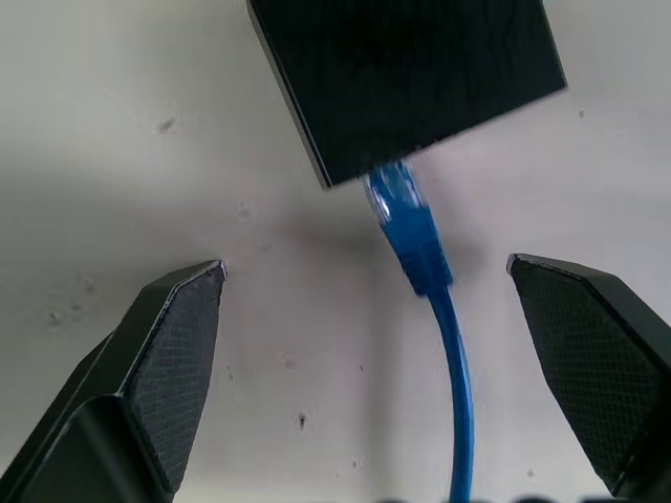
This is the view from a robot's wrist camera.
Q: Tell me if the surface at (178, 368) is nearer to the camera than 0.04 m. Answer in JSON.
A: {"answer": false}
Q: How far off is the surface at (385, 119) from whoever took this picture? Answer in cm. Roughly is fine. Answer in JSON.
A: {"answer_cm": 8}
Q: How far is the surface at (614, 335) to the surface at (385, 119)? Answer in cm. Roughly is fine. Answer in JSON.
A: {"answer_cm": 6}
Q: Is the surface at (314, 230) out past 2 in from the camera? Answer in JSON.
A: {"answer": true}
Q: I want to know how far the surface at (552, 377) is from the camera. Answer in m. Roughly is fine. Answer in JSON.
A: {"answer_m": 0.09}
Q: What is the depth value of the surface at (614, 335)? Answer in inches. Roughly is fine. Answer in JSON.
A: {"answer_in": 3}
